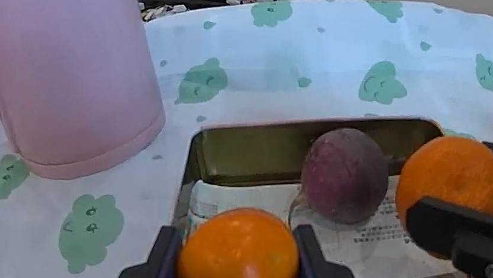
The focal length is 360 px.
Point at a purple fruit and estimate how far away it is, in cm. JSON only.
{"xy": [346, 168], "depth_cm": 17.3}
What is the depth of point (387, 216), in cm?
19.7
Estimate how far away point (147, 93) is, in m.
0.280
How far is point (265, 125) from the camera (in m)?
0.210
